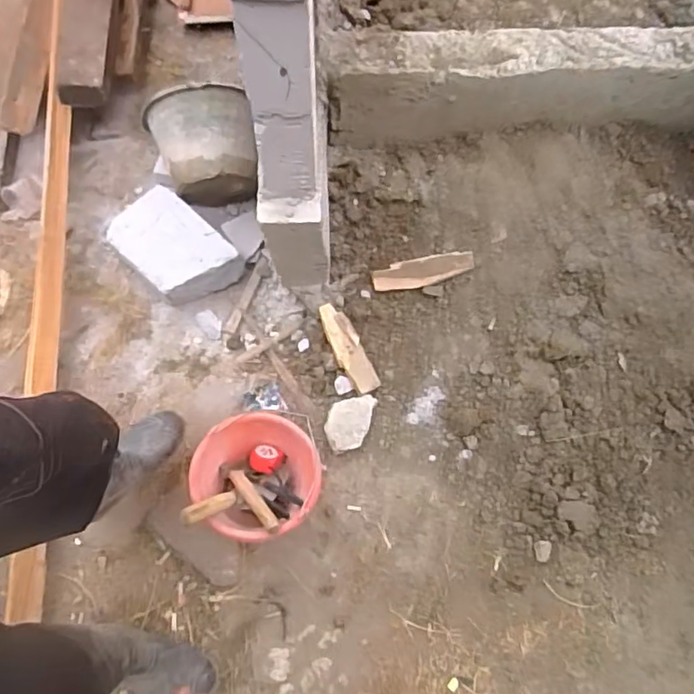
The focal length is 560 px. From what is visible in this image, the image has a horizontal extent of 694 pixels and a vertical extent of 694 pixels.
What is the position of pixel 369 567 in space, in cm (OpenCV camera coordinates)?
(4.6, 45.4, 116.4)

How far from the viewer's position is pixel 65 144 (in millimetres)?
1375

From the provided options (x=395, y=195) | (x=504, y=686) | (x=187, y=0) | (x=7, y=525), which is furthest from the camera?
(x=187, y=0)

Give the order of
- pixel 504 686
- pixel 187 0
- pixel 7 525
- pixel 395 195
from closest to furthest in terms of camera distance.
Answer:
pixel 7 525, pixel 504 686, pixel 395 195, pixel 187 0

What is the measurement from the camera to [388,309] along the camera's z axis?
1322 millimetres

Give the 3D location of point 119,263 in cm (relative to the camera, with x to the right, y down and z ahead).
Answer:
(-56.5, -20.8, 140.1)

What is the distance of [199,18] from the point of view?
1.650m

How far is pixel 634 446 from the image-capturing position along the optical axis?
1216mm

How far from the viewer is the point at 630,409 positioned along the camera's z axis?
1223 millimetres

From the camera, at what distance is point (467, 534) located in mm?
1190

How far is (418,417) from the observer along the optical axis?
1269mm

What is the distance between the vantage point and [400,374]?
51.01 inches

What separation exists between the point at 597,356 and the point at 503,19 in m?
0.848

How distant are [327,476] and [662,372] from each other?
763 millimetres

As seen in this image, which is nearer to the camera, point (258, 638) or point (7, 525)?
point (7, 525)

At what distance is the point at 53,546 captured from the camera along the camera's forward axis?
45.18 inches

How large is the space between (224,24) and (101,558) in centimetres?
146.1

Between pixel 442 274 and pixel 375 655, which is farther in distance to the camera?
pixel 442 274

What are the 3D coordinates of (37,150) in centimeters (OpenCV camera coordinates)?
(-82.1, -52.0, 149.6)

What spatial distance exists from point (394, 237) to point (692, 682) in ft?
3.560

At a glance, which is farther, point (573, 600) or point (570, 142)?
point (570, 142)

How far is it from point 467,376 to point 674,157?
0.780m

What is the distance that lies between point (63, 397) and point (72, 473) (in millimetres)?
100
